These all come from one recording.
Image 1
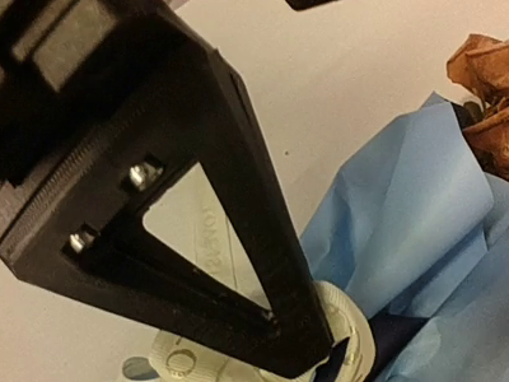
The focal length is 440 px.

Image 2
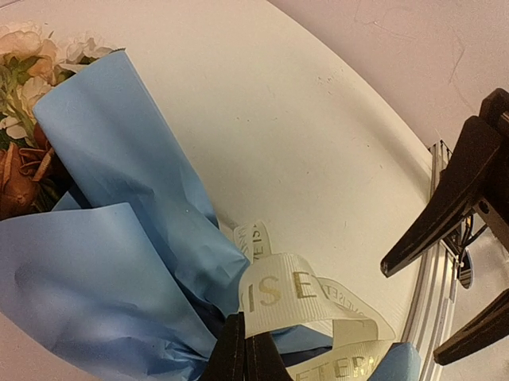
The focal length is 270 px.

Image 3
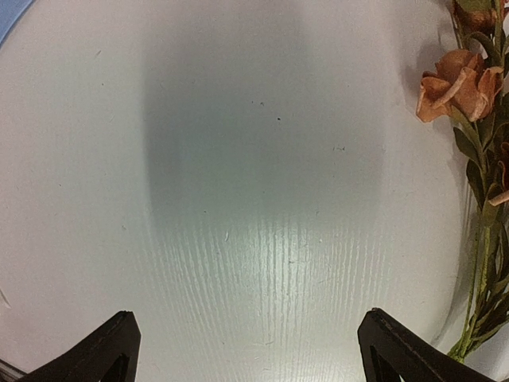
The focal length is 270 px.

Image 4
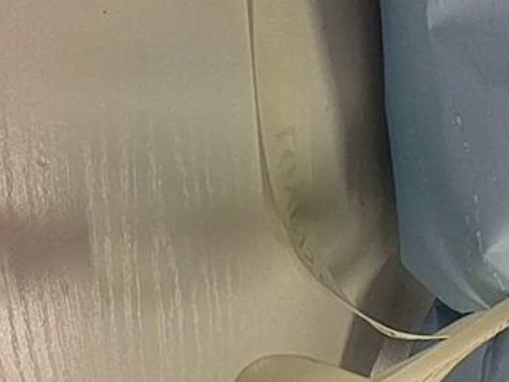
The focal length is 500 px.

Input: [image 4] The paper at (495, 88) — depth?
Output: Roughly 137 mm.
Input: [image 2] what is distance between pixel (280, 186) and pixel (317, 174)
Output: Roughly 60 mm.
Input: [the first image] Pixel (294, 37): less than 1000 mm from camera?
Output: Yes
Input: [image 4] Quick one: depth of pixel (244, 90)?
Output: 140 mm or so.
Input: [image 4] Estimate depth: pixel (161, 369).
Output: About 146 mm.
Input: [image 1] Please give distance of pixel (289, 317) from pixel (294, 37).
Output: Around 361 mm, point to point.
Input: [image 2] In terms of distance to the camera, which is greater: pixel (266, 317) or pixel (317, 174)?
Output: I think pixel (317, 174).
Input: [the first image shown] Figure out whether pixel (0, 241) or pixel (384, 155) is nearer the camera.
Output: Pixel (0, 241) is closer.
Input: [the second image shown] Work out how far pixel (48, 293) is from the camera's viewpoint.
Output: The camera is 79 mm from pixel (48, 293).
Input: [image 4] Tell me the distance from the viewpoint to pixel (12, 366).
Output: About 110 mm from the camera.
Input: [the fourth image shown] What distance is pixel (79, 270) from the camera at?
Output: It's 118 mm away.
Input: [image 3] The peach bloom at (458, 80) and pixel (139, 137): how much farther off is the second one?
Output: Estimated 67 mm.
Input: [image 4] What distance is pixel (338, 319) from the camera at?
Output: Roughly 213 mm from the viewpoint.
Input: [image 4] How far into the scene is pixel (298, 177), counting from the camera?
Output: I'd estimate 167 mm.
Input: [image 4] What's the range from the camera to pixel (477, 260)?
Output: Approximately 162 mm.
